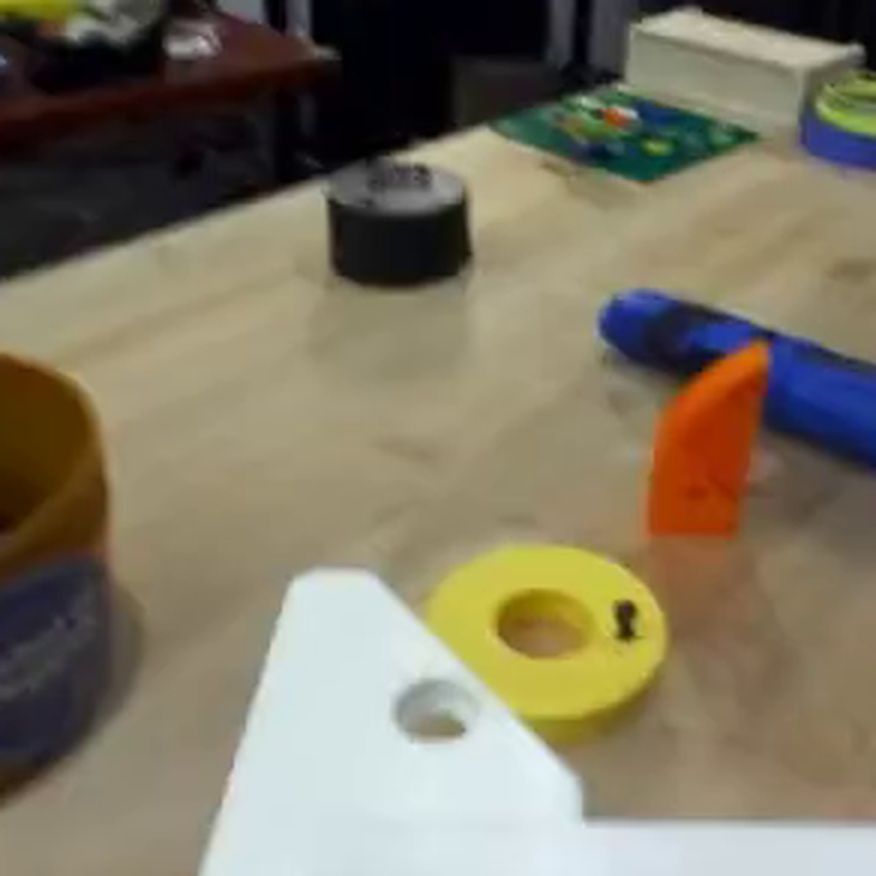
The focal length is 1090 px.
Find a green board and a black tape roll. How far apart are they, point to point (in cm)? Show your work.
Green board: at (619, 133), depth ~ 88.4 cm
Black tape roll: at (397, 202), depth ~ 63.6 cm
Gap across the image ~ 17.8 cm
Depth gap = 88.4 - 63.6 = 24.8 cm
Straight-line distance = sqrt(gap across the image**2 + depth gap**2) = sqrt(17.8**2 + 24.8**2) = 30.5 cm
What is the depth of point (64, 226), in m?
2.710
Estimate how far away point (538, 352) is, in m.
0.591
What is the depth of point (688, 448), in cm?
44.2
